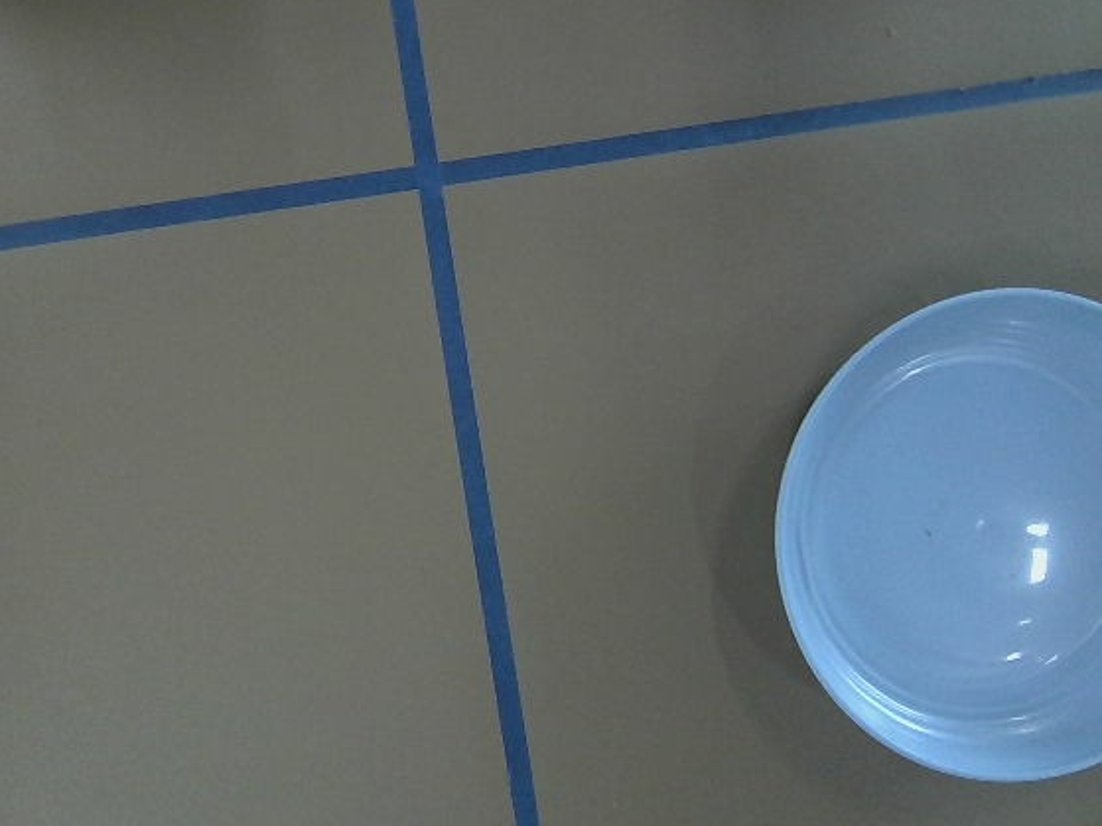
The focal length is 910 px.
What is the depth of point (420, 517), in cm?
38.8
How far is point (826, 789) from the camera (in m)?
0.401
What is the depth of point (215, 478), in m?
0.384
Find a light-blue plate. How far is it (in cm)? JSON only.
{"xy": [955, 531], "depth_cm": 39.4}
